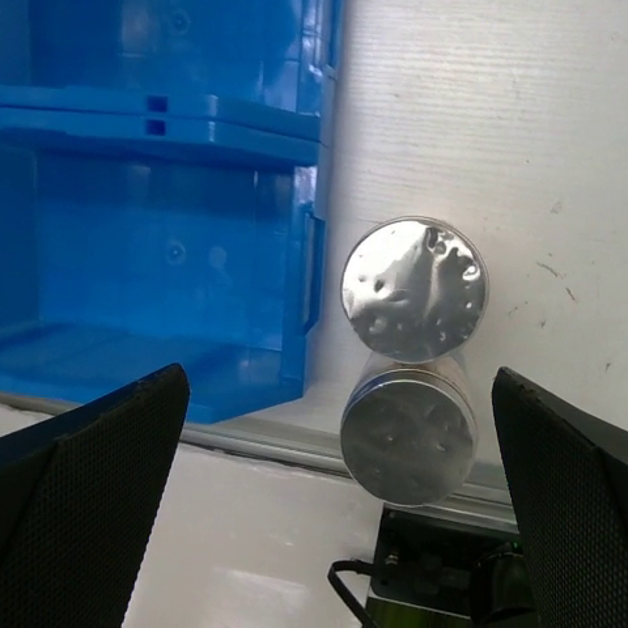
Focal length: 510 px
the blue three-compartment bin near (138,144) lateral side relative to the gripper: left
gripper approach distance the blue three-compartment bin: 155 mm
